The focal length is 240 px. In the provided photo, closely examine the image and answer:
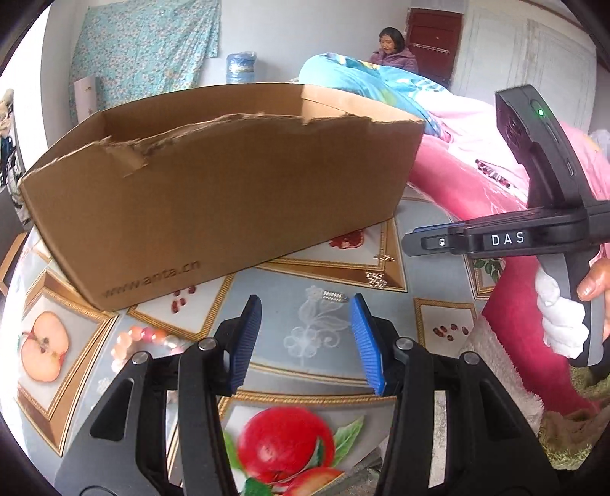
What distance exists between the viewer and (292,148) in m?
0.126

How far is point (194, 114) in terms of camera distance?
0.251 meters

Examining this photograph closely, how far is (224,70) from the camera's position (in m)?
1.538

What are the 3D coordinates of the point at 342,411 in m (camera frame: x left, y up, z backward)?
(-0.020, -0.095, -0.106)

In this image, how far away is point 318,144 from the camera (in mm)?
133

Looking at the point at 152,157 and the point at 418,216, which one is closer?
the point at 152,157

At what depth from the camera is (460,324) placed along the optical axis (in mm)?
156

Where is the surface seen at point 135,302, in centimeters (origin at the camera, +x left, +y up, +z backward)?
(12.3, -4.3, -13.1)

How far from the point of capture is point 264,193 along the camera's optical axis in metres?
0.138

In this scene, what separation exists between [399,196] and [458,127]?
0.475 metres

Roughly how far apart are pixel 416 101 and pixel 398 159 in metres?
0.525

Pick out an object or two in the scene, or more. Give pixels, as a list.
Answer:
- pink bead bracelet (143, 338)

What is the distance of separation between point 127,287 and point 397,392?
0.531 ft

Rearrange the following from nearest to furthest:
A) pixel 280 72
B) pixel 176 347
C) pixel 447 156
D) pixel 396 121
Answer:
1. pixel 176 347
2. pixel 396 121
3. pixel 447 156
4. pixel 280 72

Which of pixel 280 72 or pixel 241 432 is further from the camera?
pixel 280 72

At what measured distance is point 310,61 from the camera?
509mm

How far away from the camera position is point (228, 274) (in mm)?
170
